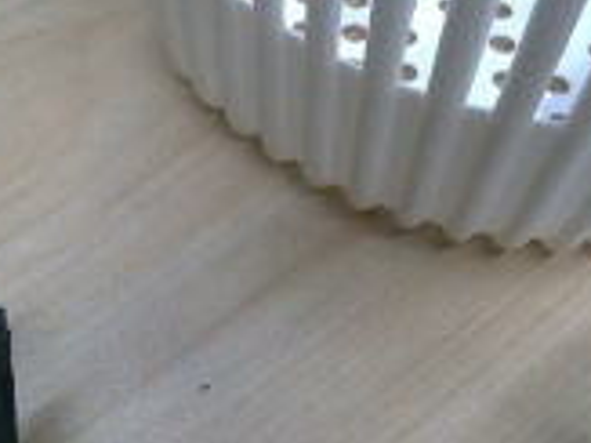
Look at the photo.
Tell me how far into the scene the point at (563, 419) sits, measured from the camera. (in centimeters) 13.1 centimeters
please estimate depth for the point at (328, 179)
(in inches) 5.8 inches
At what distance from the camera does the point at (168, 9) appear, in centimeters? 14.7 centimeters
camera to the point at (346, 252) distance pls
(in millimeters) 147 millimeters
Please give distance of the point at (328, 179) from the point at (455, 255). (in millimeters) 28 millimeters
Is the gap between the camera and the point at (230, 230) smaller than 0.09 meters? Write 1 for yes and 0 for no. 0
